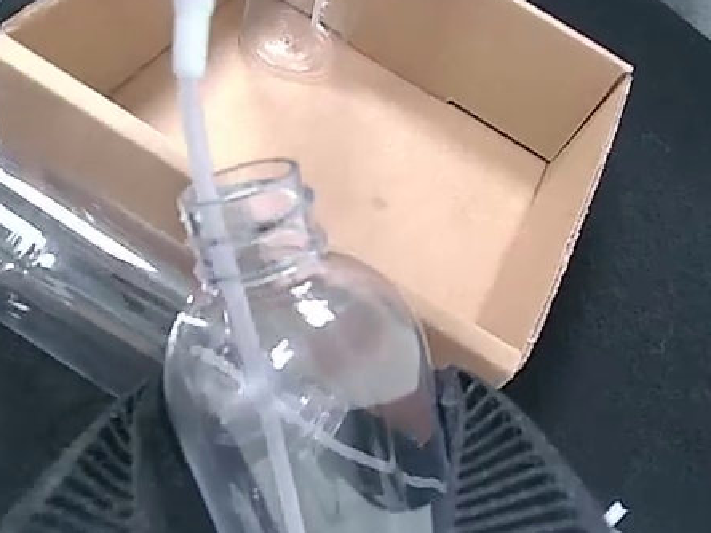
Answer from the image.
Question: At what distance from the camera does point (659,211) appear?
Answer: 0.316 m

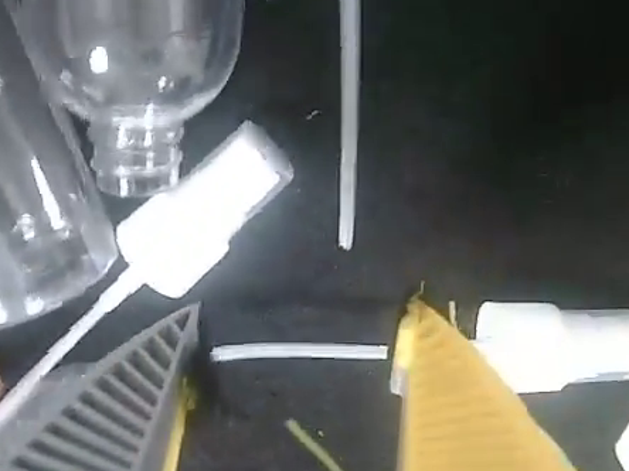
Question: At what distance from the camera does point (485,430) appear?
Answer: 0.098 m

